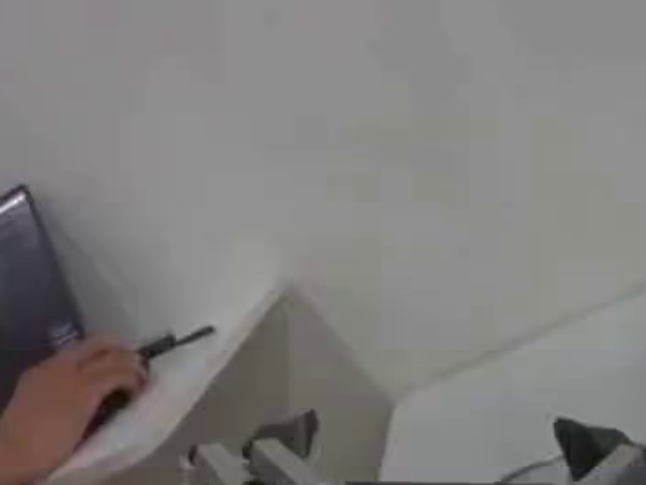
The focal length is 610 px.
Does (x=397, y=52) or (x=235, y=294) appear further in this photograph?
(x=235, y=294)

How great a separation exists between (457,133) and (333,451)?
1.424 ft

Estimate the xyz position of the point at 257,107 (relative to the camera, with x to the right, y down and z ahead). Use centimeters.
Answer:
(-6.7, -14.6, 69.1)

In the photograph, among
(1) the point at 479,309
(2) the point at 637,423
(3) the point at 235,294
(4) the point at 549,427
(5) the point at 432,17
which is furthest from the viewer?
(3) the point at 235,294

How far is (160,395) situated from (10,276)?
0.355 m

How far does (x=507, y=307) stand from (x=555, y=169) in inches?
6.59

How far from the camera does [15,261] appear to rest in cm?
77.6

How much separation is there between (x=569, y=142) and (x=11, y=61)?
621mm

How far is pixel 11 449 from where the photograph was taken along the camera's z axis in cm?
46.8

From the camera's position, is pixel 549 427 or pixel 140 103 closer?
pixel 549 427

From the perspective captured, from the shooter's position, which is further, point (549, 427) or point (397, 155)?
point (397, 155)

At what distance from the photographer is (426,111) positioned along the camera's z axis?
64.9cm

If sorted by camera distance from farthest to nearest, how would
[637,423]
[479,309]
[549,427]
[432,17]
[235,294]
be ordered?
[235,294] > [479,309] > [432,17] > [549,427] > [637,423]

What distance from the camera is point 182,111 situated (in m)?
0.712

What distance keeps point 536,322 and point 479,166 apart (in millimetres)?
196

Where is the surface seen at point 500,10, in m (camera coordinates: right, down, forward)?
(0.179, -0.234, 0.605)

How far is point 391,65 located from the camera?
0.645 m

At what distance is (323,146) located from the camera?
0.685 m

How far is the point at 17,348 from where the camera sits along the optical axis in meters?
0.781

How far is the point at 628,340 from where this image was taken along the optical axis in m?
0.571

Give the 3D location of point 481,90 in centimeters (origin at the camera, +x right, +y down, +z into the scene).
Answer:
(16.8, -15.9, 63.0)

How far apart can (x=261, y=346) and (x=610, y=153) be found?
466 millimetres

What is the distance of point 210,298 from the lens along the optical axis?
0.769 m
